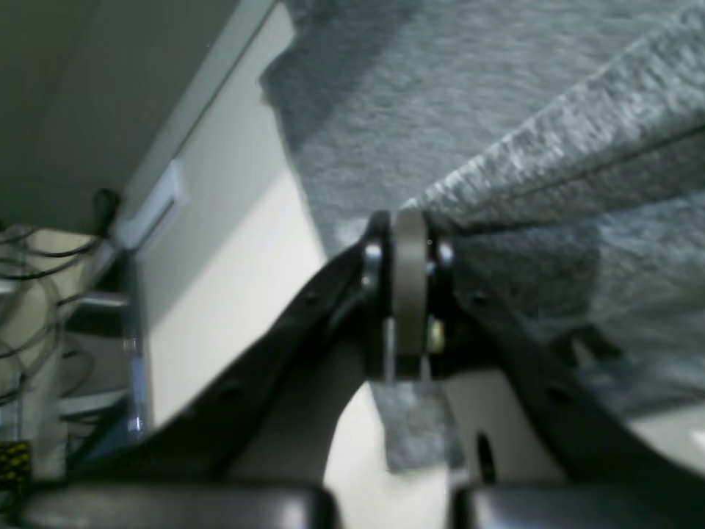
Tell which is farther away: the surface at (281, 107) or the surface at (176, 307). the surface at (176, 307)
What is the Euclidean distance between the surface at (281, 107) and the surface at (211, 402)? 32.2 centimetres
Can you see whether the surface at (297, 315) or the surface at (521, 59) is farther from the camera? the surface at (521, 59)
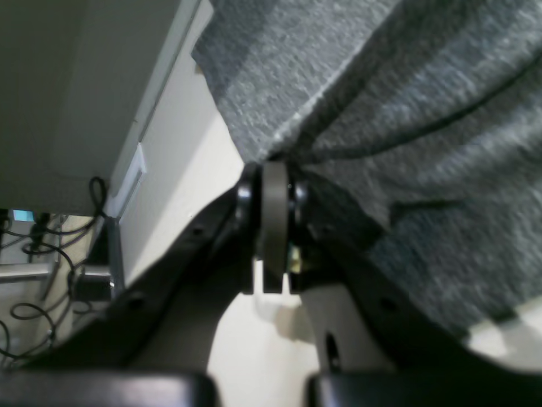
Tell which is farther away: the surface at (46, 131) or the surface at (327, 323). the surface at (46, 131)
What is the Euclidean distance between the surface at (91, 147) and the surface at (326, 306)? 50.3 centimetres
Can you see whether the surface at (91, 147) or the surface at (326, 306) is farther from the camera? the surface at (91, 147)
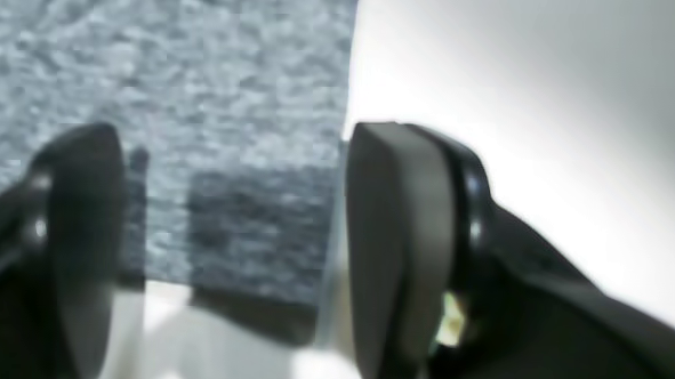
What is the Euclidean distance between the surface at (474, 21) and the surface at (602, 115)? 3.6 centimetres
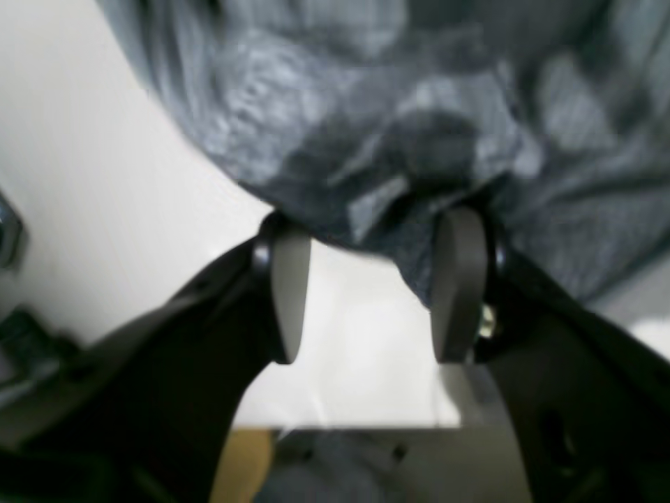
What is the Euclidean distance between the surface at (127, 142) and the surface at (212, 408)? 22.7 centimetres
